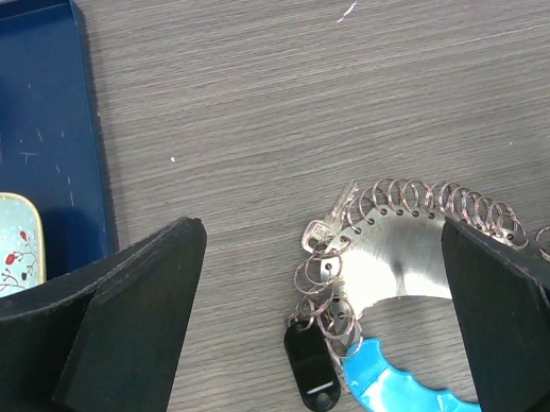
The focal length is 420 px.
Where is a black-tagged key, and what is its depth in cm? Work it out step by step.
Position in the image: (311, 361)
Endpoints: (297, 321), (327, 410)
Size in pixels = √((327 - 297)² + (410 - 321)²) = 94 px
Real size ≈ 4.8 cm
Depth = focal length × real size / size in pixels = 420 × 4.8 / 94 = 21.4 cm
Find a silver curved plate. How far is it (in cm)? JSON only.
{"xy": [393, 258], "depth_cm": 24.6}
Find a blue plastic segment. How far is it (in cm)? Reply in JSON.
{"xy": [387, 391], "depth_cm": 22.0}
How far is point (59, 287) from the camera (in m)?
0.085
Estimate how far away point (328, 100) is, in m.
0.278
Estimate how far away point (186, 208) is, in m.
0.258
